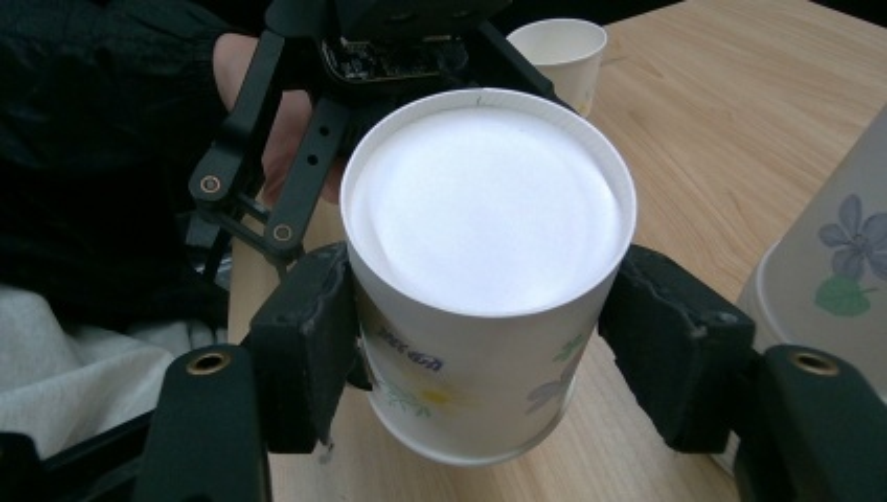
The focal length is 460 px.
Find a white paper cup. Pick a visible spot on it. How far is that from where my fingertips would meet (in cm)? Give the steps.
Where the fingertips would meet: at (478, 277), depth ≈ 11.2 cm
White paper cup: at (488, 189), depth ≈ 8.5 cm
Ahead = object depth − fingertip depth = 8.5 − 11.2 = -2.7 cm
Right of the fingertips ≈ 0.0 cm
Down from the fingertips ≈ -1.8 cm
Straight-line distance = √(ahead² + right² + down²) = √((-2.7)² + 0.0² + (-1.8)²) = 3.2 cm
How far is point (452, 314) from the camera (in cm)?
7.0
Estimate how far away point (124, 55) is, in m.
0.210
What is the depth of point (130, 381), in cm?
24.9
